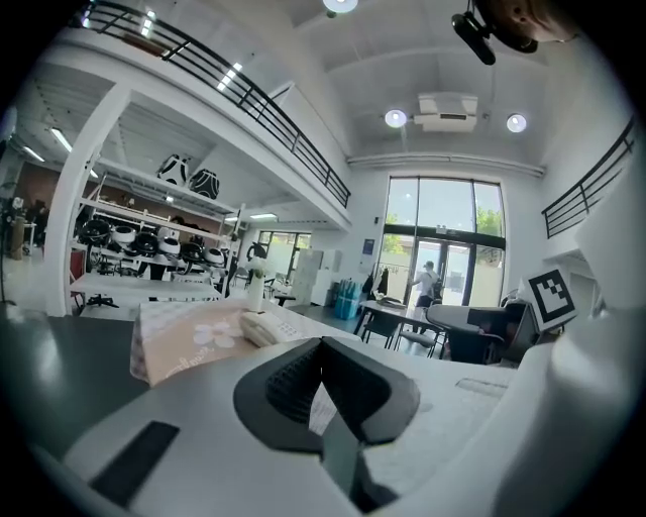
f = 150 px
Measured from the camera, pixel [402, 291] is 3.74 m away.
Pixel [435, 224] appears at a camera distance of 3.61 m.
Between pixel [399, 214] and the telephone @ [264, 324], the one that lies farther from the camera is pixel [399, 214].
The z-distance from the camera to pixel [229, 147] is 1.59 m.
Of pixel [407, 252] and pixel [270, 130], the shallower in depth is pixel [270, 130].
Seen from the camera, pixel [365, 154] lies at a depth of 4.45 m.
